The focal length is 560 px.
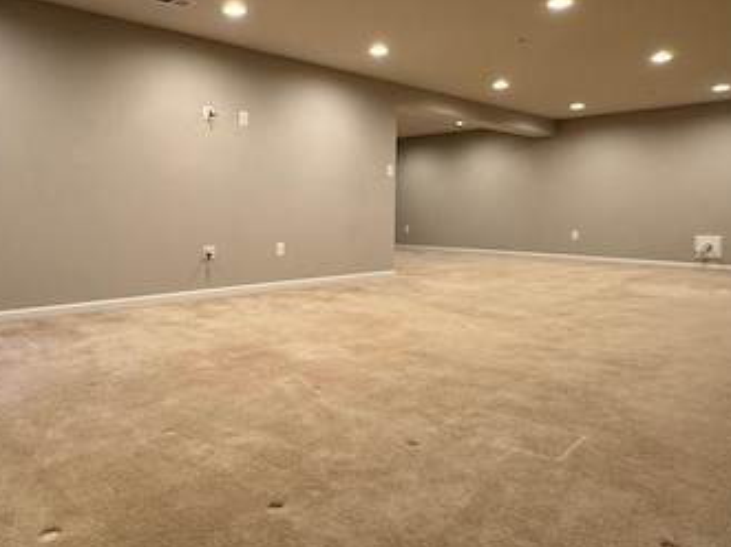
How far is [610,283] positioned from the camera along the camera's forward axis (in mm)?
7245

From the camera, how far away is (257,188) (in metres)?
5.65

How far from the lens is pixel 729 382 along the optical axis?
315 centimetres

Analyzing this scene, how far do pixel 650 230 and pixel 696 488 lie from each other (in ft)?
27.2

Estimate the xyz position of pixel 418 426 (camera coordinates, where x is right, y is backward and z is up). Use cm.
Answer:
(20, -235, -62)

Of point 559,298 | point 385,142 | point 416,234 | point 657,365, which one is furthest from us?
point 416,234

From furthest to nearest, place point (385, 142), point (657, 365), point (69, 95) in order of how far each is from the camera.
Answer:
point (385, 142)
point (69, 95)
point (657, 365)

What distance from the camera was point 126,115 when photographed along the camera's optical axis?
4567 mm

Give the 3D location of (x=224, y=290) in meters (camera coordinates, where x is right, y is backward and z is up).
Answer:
(-1.44, -5.44, -0.15)

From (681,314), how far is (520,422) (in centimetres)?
341

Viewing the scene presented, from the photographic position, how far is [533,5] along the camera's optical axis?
14.8ft

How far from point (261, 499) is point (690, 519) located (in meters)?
1.25

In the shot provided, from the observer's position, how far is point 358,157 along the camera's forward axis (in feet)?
22.0

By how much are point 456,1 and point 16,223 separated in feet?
12.6

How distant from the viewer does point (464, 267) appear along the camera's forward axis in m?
8.49

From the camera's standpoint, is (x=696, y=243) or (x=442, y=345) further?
(x=696, y=243)

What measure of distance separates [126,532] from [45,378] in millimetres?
1586

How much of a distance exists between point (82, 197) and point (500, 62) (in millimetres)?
4662

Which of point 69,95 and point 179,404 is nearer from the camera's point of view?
point 179,404

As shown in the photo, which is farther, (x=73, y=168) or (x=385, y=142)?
(x=385, y=142)

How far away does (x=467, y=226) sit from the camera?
1102cm

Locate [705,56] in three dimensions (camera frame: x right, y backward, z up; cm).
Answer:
(351, -618, 232)

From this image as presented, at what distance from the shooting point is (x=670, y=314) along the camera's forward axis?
16.9 ft
